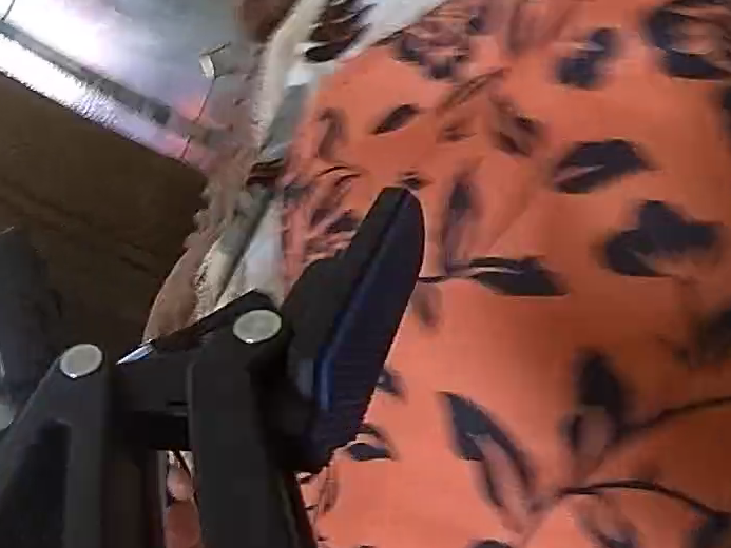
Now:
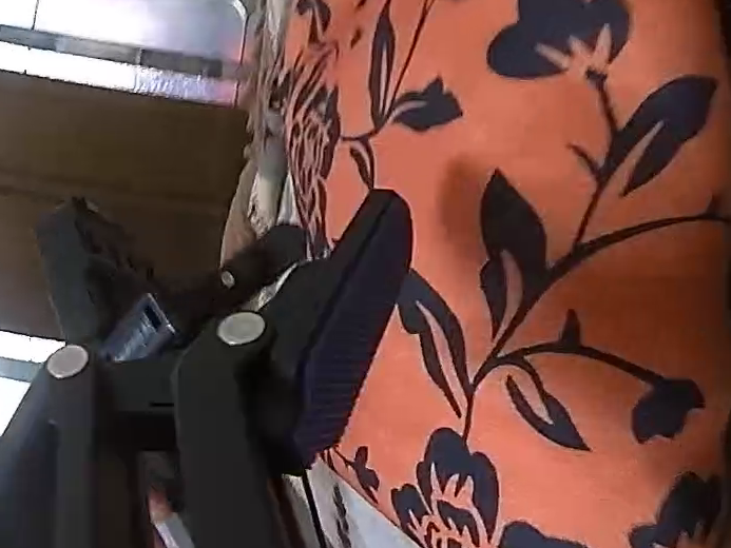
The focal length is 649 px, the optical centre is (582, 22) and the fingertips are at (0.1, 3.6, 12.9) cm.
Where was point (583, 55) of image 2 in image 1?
[684, 267]
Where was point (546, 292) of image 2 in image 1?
[628, 444]
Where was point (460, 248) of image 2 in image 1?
[547, 400]
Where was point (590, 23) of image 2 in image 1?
[692, 234]
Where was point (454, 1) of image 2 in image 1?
[563, 195]
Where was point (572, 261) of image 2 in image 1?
[654, 422]
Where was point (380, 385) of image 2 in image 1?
[413, 495]
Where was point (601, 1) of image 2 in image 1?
[703, 219]
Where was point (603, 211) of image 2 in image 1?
[685, 387]
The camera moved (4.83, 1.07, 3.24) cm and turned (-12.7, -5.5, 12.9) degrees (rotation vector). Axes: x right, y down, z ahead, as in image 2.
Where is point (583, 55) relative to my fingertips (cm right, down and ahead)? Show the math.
In image 1: (684, 267)
Lens distortion: large, but it mostly cancels out here
With the camera's turn undone = (684, 267) rotated by (12.7, 5.5, -12.9) degrees = (777, 83)
Shift in x = 777 - 583 = 194 px
Pixels from centre = 777 - 582 = 195 px
Depth = (focal length * move right - pixels from centre * move ahead) / shift = (649 * 4.83 - 195 * 3.24) / 194 = (3134.67 - 631.8) / 194 = 2502.87 / 194 = 12.9 cm
Right of the camera = (x - centre x) * depth / focal length = (583 - 582) * 12.9 / 649 = 0.0 cm
Down from the camera = (y - centre y) * depth / focal length = (55 - 22) * 12.9 / 649 = 0.7 cm
Offset = (right, down, depth) - fingertips = (0.0, 0.7, 12.9) - (0.1, 3.6, 12.9) = (-0.1, -2.9, 0.0) cm
Is that point where the fingertips would close? no
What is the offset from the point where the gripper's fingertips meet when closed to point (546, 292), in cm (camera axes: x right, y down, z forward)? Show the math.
In image 1: (628, 444)
Lens distortion: too large to triangulate
Depth ≈ 11.4 cm
Right of the camera ≈ -0.7 cm
Down from the camera ≈ 5.0 cm
Offset = (right, down, depth) - fingertips = (-0.7, 5.0, 11.4) - (0.1, 3.6, 12.9) = (-0.8, 1.4, -1.5) cm
Is that point where the fingertips would close? yes
